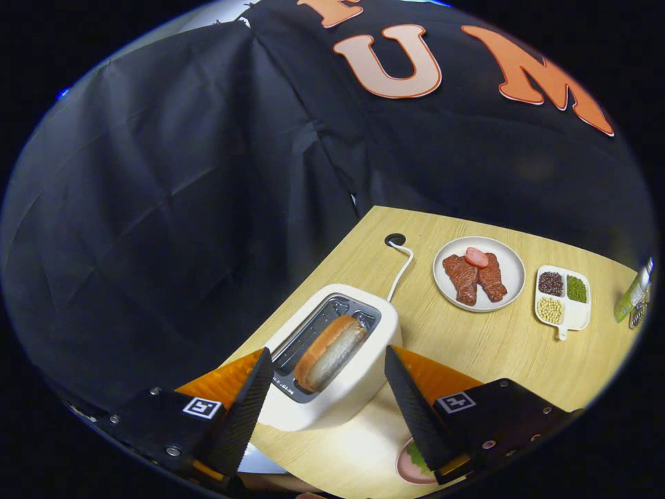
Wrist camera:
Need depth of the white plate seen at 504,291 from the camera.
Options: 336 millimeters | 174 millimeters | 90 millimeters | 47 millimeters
336 millimeters
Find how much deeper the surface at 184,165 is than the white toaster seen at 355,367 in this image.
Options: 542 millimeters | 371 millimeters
371 millimeters
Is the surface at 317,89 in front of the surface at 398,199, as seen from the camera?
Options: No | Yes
Yes
